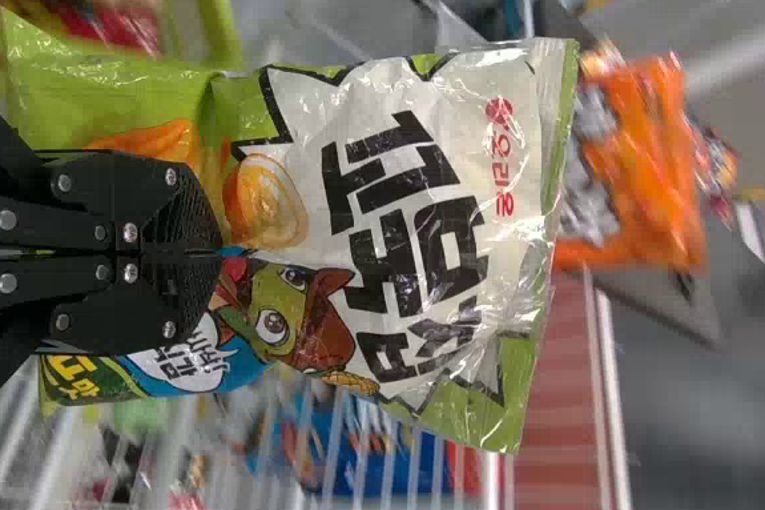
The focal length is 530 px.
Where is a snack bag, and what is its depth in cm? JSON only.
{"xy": [632, 199], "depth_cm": 35.9}
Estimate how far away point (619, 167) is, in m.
0.362
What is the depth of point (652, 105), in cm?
37.4
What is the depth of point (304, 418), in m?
0.427
